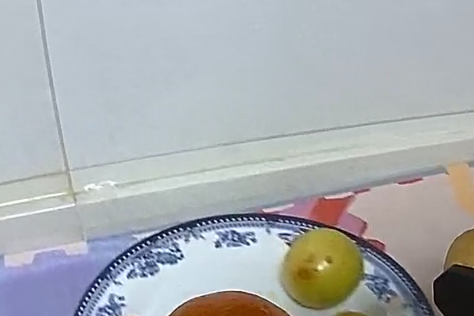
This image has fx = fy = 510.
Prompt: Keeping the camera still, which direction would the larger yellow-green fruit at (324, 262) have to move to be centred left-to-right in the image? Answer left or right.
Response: Left

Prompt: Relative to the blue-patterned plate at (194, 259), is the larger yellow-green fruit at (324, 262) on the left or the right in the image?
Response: Right

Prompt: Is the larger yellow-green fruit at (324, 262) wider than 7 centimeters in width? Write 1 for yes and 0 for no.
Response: 0

